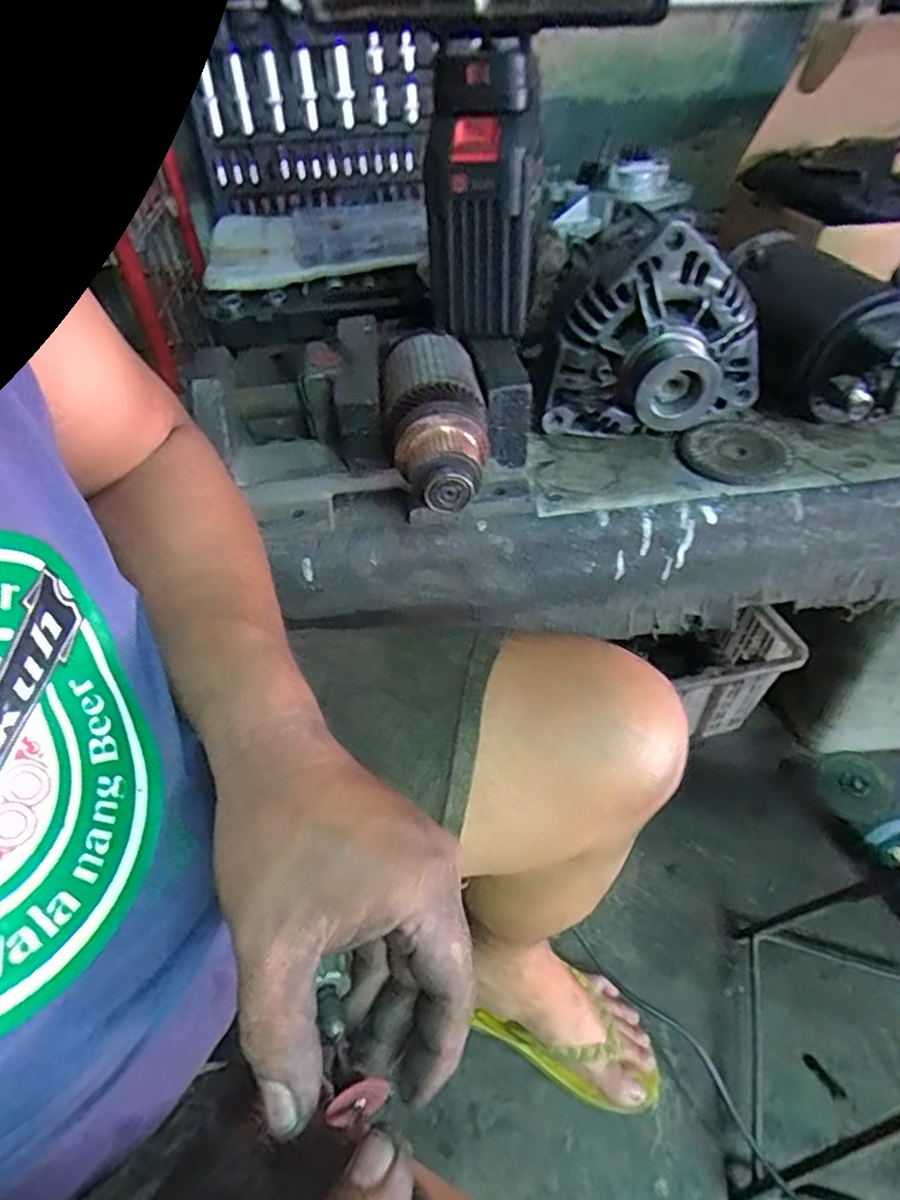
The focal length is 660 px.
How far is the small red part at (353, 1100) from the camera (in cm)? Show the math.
Edge pixels: (382, 1079), (333, 1127)
Physical size ≈ 2.4 cm
Size in pixels = √((382 - 333)² + (1127 - 1079)²) = 69 px
Distance from the camera = focal length × physical size / size in pixels = 660 × 2.4 / 69 = 23.0 cm
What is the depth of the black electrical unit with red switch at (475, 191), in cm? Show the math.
Edge pixels: (484, 47), (484, 339)
Physical size ≈ 20.4 cm
Size in pixels = 339 - 47 = 292 px
Distance from the camera = focal length × physical size / size in pixels = 660 × 20.4 / 292 = 46.1 cm
